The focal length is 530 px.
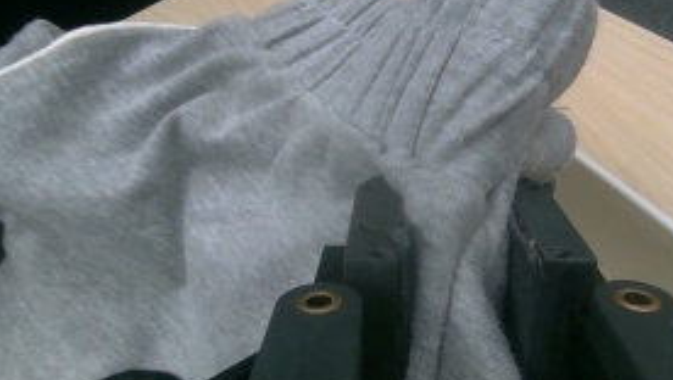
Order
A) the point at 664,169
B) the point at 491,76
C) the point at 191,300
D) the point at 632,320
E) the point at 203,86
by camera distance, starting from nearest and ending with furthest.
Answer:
the point at 632,320, the point at 491,76, the point at 191,300, the point at 203,86, the point at 664,169

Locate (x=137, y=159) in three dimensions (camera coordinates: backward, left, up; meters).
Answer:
(-0.163, 0.058, 0.009)

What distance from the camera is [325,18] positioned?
175 millimetres

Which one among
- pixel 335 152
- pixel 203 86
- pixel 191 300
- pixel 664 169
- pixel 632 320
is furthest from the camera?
pixel 664 169

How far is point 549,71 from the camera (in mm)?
95

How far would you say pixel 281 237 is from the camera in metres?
0.14

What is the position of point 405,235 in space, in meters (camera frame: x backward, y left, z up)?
(-0.081, -0.011, -0.007)

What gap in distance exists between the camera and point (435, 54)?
0.10 metres

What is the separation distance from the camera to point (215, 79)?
17.2 cm

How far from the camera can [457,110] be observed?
9.2cm

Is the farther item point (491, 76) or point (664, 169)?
point (664, 169)

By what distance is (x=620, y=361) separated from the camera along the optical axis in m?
0.06

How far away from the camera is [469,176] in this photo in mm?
86

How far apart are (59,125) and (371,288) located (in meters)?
0.14

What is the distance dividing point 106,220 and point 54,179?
0.02m

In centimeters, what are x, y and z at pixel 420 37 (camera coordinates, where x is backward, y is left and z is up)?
(-10.9, -1.8, 3.2)

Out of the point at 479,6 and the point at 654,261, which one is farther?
the point at 654,261

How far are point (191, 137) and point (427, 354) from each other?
115 mm

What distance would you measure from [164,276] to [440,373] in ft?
0.34

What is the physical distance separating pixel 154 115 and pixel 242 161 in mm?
33

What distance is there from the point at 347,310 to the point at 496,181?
0.123 ft

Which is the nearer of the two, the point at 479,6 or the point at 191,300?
the point at 479,6

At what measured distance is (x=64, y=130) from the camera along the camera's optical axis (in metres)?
0.17
